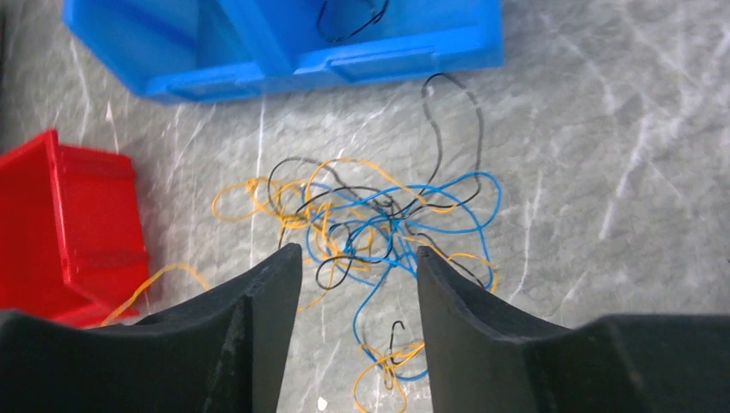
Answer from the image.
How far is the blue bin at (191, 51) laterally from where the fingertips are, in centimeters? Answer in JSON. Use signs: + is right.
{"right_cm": -17.3}

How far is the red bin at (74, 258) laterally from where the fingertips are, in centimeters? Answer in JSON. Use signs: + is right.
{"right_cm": -24.6}

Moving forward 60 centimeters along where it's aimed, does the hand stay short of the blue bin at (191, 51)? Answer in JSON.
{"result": false}

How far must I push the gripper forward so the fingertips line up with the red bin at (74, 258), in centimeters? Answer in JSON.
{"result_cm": 8.4}

